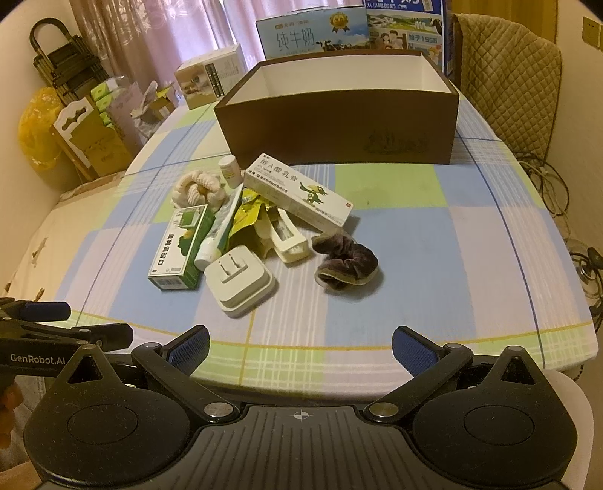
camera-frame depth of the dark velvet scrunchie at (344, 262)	25.8 cm
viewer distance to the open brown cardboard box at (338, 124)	35.2 cm
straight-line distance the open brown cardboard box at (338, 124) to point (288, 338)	28.1 cm
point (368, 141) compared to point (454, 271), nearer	point (454, 271)
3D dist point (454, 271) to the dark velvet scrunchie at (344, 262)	12.3 cm
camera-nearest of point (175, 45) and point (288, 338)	point (288, 338)
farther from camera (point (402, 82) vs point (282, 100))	point (402, 82)
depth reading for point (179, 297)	31.6 cm
